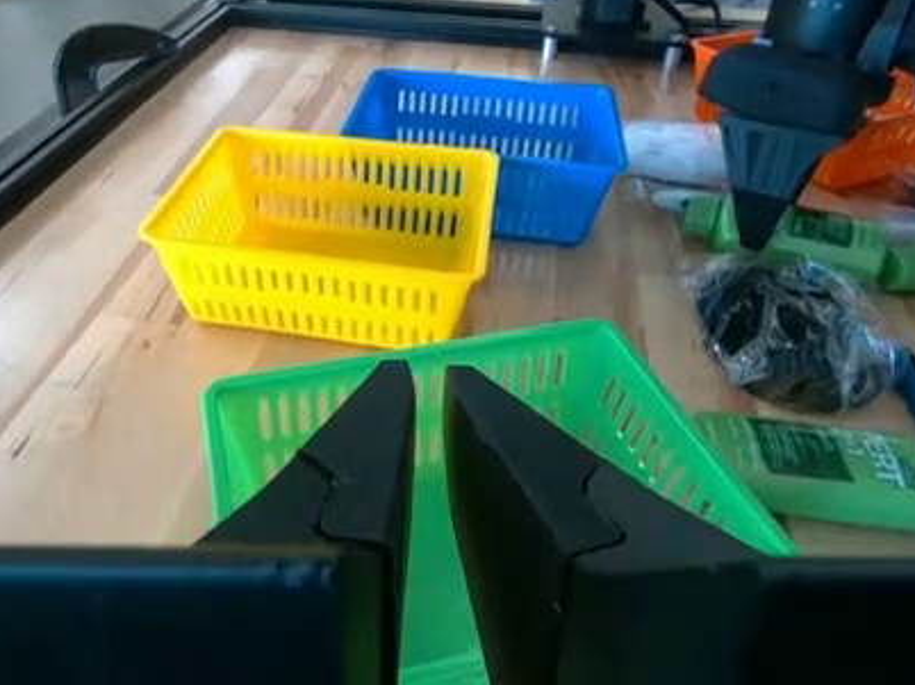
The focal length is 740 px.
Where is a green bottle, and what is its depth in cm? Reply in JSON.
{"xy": [845, 476], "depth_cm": 26.6}
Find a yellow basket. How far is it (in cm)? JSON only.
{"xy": [315, 230], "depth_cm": 43.7}
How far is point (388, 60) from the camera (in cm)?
68.3
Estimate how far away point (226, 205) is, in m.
0.415
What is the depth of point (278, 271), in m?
0.331
